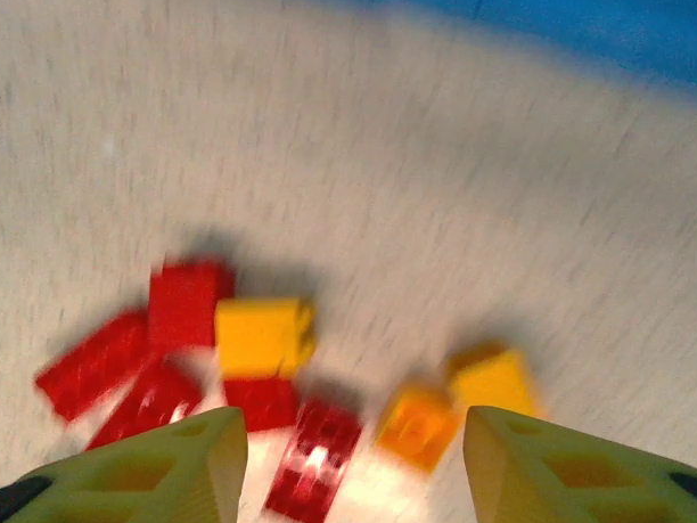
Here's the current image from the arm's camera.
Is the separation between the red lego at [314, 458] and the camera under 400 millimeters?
yes
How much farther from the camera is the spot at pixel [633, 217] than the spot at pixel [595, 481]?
Around 154 millimeters deeper.
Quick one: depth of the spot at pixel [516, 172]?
Its depth is about 227 millimeters.
